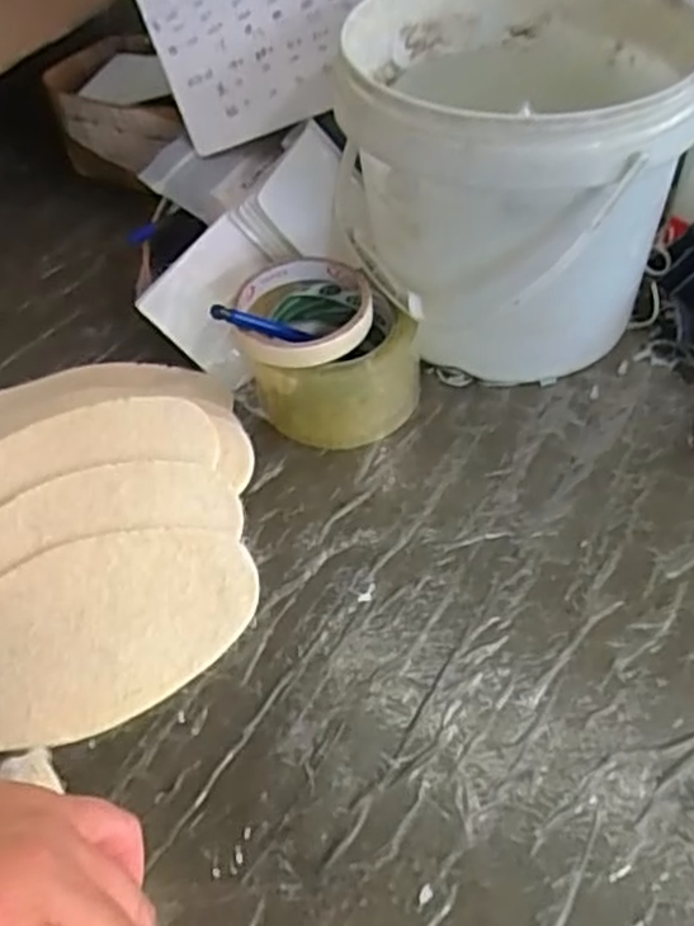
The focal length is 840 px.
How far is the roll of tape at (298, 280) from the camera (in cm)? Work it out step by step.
Endpoints: (235, 307), (373, 307)
Real size ≈ 8.4 cm
Apparent size = 373 − 235 = 138 px
Depth = focal length × real size ÷ apparent size = 840 × 8.4 ÷ 138 = 51.1 cm
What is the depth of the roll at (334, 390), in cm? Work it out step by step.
Endpoints: (262, 412), (416, 324)
Real size ≈ 11.3 cm
Apparent size = √((416 − 262)² + (412 − 324)²) = 177 px
Depth = focal length × real size ÷ apparent size = 840 × 11.3 ÷ 177 = 53.6 cm
